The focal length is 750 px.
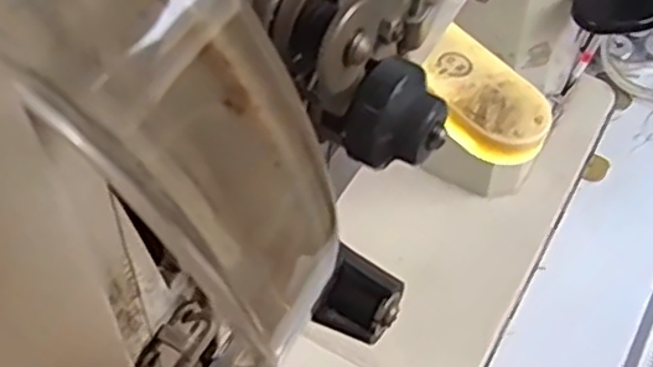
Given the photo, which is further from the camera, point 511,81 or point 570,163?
point 570,163

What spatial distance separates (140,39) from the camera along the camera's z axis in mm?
75

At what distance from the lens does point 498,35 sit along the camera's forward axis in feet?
1.31

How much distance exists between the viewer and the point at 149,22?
2.95 inches

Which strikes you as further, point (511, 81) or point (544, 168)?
point (544, 168)

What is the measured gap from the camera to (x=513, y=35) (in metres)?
0.40

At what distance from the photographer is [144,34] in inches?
2.94

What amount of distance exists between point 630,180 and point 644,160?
0.074 ft

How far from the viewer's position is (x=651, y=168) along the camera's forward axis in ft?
1.80

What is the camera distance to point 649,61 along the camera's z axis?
601 millimetres

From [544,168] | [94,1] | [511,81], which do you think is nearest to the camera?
[94,1]

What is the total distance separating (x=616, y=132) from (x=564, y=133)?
0.152 ft

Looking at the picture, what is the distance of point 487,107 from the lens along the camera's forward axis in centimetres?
24.6

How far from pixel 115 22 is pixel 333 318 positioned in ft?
0.41

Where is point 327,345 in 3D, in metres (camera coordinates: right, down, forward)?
(0.002, 0.106, 0.496)

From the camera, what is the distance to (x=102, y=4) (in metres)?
0.07

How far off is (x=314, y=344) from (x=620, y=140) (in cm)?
28.6

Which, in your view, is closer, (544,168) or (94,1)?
(94,1)

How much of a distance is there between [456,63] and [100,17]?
0.651ft

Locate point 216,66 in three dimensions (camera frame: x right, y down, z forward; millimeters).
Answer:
(-11, -12, 80)

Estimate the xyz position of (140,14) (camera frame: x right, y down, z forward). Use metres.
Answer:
(-0.017, -0.016, 0.075)

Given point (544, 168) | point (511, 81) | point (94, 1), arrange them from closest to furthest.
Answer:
point (94, 1), point (511, 81), point (544, 168)

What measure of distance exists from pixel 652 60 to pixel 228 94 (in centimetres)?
59.9
